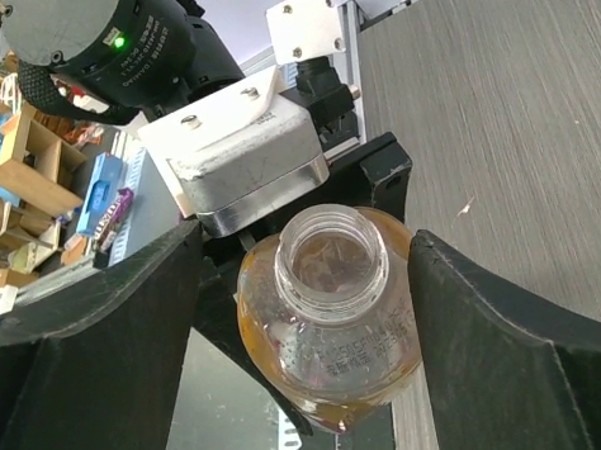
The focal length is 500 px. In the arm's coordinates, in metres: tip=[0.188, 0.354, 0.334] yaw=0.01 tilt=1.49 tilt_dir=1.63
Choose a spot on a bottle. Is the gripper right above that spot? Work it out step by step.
Bottle: pixel (326, 320)
Where the gripper would land: (311, 239)
Error right in the picture: about 0.001 m
Error up in the picture: about -0.023 m
Picture right, in the arm's axes = (cos(yaw), sin(yaw)) = (cos(0.01), sin(0.01)) = (1.000, 0.010)
Picture up, in the arm's axes = (-sin(yaw), cos(yaw)) = (-0.010, 1.000)
Move = error right * picture right + error up * picture up = 0.001 * (1.000, 0.010) + (-0.023) * (-0.010, 1.000) = (0.001, -0.023) m
New position = tip + move = (0.188, 0.354) + (0.001, -0.023) = (0.189, 0.331) m
Length of the move = sqrt(0.001^2 + (-0.023)^2) = 0.023 m
Lined up (within 0.02 m)? 0.023 >= 0.02, so no
